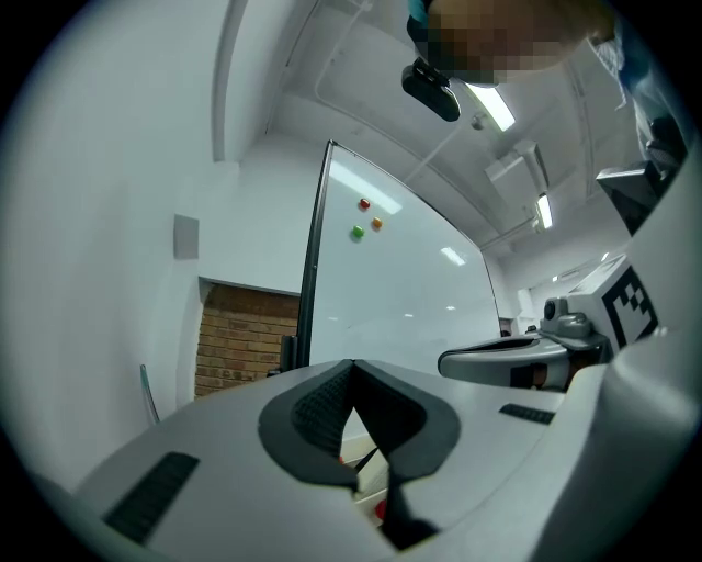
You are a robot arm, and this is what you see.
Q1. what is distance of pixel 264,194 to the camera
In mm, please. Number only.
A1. 1047

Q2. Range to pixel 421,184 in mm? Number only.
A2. 1989

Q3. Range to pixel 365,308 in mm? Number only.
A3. 305

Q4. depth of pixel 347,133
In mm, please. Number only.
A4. 1414

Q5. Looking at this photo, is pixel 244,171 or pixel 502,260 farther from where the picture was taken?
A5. pixel 502,260

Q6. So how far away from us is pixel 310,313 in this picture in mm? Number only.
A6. 246

